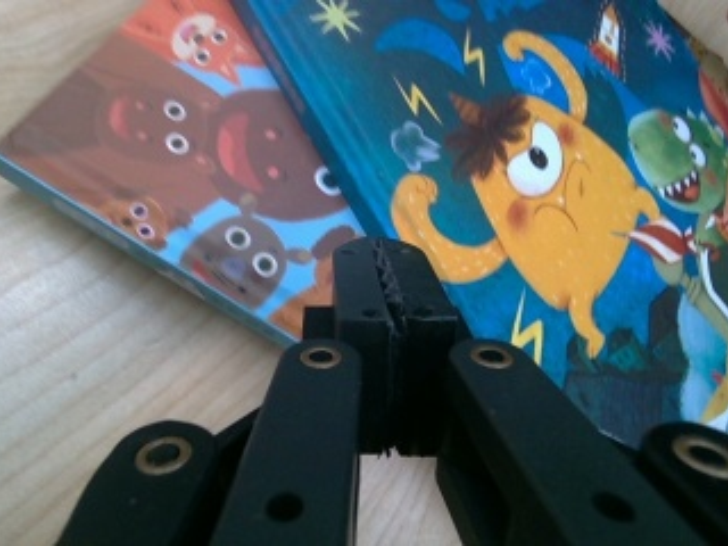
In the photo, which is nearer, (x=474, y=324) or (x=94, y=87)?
(x=94, y=87)

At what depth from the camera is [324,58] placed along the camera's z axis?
14.5cm

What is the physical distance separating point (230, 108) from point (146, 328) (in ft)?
0.21

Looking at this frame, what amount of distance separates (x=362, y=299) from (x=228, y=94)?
0.09m

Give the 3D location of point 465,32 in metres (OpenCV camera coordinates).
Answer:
(0.036, -0.086, 0.179)

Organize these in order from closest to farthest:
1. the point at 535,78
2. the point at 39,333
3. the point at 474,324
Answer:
the point at 39,333 → the point at 474,324 → the point at 535,78

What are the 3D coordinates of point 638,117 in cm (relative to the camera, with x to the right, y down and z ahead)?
(11.4, -6.5, 21.4)

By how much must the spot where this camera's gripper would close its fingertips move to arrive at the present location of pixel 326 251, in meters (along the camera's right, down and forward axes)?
(-0.011, -0.008, 0.024)

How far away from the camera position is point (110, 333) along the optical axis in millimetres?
123

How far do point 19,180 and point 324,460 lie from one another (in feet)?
0.34

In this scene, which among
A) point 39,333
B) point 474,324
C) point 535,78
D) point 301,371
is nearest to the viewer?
point 301,371

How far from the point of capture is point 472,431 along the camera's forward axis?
0.07 metres

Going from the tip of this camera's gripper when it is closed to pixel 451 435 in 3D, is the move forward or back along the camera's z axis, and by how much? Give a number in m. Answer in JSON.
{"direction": "back", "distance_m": 0.035}

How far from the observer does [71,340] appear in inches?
4.66

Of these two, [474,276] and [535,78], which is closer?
[474,276]

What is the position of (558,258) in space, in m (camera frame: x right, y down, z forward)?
(0.063, -0.005, 0.166)

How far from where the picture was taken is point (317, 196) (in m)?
0.14

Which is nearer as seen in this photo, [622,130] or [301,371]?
[301,371]

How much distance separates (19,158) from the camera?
0.348 feet

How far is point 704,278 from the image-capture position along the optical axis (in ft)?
0.66

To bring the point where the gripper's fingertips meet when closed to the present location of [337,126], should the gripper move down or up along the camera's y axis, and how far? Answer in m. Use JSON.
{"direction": "up", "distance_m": 0.044}

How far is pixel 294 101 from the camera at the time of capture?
14.2 centimetres

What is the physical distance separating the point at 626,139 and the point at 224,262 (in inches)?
6.70

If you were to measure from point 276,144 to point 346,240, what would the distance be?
0.111ft

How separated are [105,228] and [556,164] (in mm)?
147

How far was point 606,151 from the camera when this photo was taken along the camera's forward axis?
19.6 cm

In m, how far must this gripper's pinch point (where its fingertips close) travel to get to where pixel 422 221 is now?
0.04
